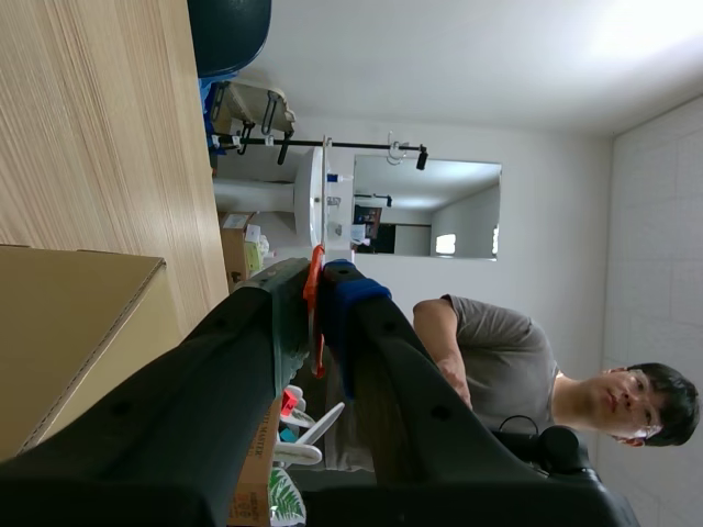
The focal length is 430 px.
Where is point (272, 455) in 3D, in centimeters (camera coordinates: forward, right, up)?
(64.7, -12.9, -29.4)

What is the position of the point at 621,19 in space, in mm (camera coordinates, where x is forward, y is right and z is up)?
(1442, 896, 824)

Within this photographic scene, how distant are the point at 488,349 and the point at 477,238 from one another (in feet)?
5.734

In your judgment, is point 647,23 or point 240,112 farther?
point 240,112

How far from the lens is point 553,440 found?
0.934 m

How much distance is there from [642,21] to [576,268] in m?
1.429

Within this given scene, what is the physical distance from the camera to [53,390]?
12.6 centimetres

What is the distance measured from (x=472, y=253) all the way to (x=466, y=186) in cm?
42.4

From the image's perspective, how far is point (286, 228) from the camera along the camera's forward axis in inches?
93.51

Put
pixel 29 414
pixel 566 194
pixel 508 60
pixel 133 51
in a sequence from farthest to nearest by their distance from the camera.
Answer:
pixel 566 194, pixel 508 60, pixel 133 51, pixel 29 414

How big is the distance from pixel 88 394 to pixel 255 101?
210.1cm

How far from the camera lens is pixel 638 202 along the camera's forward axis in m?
2.291

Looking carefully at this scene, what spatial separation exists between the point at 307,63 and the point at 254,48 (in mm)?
1496

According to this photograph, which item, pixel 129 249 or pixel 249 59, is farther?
pixel 249 59

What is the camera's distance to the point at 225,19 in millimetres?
472

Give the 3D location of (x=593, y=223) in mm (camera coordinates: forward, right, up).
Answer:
(2526, 1397, 222)

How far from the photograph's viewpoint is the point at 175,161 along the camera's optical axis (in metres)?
0.432

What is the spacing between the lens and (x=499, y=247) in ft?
8.351

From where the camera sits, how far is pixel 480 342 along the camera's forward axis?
101.7 centimetres

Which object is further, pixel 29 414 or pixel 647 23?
pixel 647 23

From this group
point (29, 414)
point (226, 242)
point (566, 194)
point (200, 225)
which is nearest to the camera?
point (29, 414)

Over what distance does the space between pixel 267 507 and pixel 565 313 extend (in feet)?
7.739

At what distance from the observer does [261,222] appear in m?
2.352
